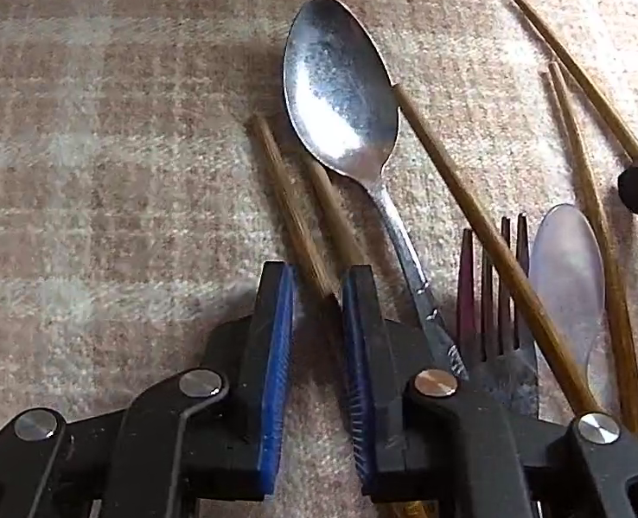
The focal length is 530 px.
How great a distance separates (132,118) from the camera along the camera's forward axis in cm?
13.3

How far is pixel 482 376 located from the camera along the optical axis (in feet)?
0.451

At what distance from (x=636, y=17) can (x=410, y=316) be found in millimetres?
182

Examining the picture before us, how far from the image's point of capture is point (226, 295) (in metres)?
0.129

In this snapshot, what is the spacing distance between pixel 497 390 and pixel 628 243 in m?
0.073

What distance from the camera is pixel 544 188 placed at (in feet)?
0.519

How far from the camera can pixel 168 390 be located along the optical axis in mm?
80

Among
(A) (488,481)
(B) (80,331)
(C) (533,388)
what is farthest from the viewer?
(C) (533,388)

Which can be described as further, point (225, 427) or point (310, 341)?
point (310, 341)

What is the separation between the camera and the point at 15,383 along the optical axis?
0.367 ft

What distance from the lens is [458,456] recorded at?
68 mm

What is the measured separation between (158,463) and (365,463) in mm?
29

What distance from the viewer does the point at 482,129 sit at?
158 mm

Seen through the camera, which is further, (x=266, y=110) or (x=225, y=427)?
(x=266, y=110)

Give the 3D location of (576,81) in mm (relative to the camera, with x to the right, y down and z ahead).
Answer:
(97, -62, 174)

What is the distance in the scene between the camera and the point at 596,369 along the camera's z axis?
0.484 feet

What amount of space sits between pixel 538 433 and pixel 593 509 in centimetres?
1.9

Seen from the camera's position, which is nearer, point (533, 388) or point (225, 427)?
point (225, 427)

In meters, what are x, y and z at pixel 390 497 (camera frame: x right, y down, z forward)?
(0.011, 0.037, 0.075)

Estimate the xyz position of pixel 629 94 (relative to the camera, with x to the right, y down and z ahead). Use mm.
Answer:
(126, -60, 180)

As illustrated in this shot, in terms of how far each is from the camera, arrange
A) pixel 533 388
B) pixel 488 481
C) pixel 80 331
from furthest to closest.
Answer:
1. pixel 533 388
2. pixel 80 331
3. pixel 488 481

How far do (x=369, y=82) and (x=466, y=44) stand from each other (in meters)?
0.048
